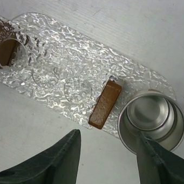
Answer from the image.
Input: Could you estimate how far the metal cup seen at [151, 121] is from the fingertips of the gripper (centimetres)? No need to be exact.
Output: 19 centimeters
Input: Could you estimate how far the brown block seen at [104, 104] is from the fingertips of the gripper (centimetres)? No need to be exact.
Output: 10 centimeters
